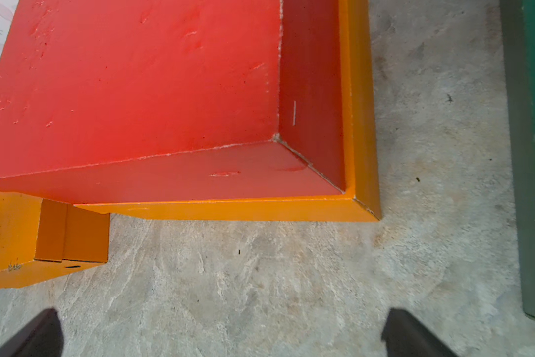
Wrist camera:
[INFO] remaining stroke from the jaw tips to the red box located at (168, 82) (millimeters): 127
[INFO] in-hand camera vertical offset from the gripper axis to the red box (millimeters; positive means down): -27
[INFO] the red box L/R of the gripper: left
